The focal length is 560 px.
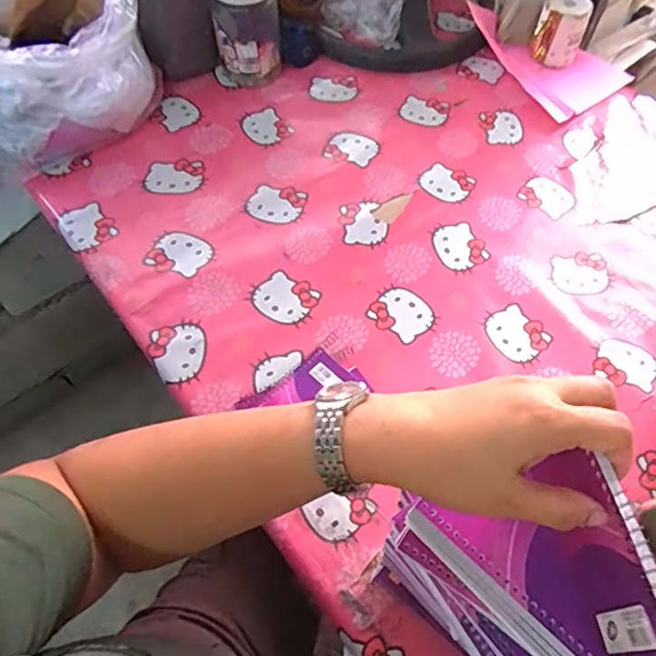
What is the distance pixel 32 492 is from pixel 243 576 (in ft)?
1.244

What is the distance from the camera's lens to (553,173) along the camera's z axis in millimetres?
855

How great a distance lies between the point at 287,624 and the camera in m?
0.640

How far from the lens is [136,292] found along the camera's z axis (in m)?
0.750

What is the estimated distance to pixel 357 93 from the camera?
0.962 metres

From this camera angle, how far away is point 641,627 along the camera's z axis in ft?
0.838

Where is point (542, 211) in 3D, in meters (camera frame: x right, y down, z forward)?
(0.322, -0.173, 0.815)

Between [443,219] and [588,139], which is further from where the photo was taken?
[588,139]

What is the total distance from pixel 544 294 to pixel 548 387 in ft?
1.642

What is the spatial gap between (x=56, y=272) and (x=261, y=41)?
604 mm

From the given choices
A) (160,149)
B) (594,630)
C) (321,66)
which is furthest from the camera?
(321,66)

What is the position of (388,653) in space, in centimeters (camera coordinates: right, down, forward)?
(5.9, 31.3, 52.2)

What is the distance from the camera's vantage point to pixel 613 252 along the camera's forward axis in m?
0.774

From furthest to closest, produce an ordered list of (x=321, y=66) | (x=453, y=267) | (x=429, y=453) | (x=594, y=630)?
(x=321, y=66) > (x=453, y=267) > (x=594, y=630) > (x=429, y=453)

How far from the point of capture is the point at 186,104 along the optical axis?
3.074 feet

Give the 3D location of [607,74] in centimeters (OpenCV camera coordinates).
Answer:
(50.7, -45.9, 98.7)

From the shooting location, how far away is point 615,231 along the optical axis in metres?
0.793

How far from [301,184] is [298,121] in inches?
5.39

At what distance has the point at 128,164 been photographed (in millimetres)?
871

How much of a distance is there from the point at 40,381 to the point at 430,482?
1290 millimetres

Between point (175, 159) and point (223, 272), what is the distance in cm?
22.7

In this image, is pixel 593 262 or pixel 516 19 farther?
pixel 516 19

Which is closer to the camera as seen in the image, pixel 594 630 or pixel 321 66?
pixel 594 630
